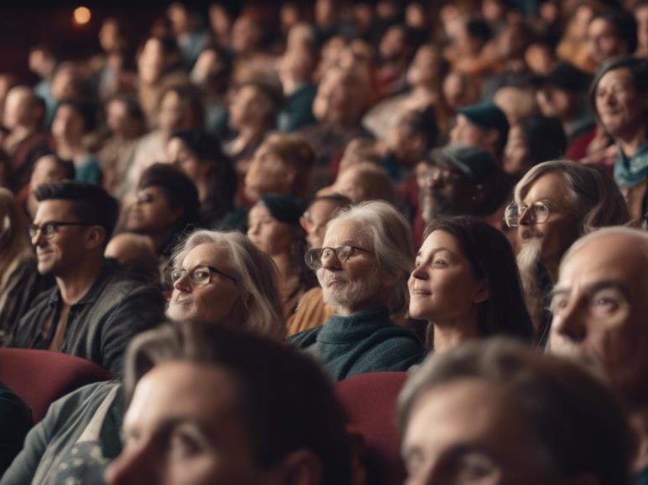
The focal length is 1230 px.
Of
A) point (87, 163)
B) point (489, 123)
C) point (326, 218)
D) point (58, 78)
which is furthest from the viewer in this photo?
point (58, 78)

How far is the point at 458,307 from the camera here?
2.56m

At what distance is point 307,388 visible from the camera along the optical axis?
4.80 feet

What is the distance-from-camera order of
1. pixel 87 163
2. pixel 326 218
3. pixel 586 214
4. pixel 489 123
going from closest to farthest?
pixel 586 214 → pixel 326 218 → pixel 489 123 → pixel 87 163

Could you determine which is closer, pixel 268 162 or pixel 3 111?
pixel 268 162

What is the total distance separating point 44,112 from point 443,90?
6.93ft

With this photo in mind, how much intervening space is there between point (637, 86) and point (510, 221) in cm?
107

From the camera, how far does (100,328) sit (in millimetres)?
3413

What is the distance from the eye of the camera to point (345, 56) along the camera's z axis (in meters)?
6.55

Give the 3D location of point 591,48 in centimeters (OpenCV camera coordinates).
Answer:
(118, -86, 542)

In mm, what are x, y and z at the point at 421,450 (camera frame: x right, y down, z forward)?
(106, 228, 1342)

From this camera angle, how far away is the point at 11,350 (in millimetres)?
2809

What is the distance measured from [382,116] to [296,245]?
8.24 feet

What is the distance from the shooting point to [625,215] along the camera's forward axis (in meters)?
3.00

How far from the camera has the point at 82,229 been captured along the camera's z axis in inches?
147

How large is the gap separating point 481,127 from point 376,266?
1734 millimetres

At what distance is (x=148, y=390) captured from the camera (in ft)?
4.79

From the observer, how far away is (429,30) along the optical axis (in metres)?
8.03

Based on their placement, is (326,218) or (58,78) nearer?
(326,218)

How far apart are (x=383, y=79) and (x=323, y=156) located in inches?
69.0

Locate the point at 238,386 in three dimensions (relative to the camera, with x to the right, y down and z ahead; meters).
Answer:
(-0.10, 0.17, 1.42)

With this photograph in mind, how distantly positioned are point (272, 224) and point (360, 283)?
3.20 ft

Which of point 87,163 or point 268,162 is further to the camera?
point 87,163
